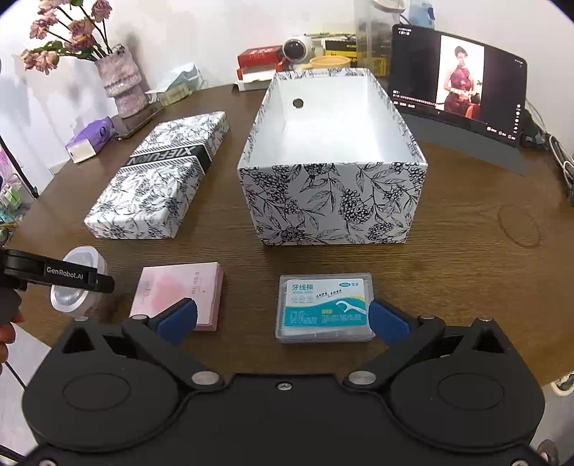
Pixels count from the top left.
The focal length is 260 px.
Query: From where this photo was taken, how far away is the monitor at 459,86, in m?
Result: ~0.358 meters.
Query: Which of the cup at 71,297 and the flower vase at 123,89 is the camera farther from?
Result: The flower vase.
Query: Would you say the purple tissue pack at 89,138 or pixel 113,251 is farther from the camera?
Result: The purple tissue pack at 89,138.
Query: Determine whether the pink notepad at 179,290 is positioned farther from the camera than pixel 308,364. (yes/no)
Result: Yes.
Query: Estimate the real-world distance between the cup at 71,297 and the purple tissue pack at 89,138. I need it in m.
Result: ~0.524 meters.
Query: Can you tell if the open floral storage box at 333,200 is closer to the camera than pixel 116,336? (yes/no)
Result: No.
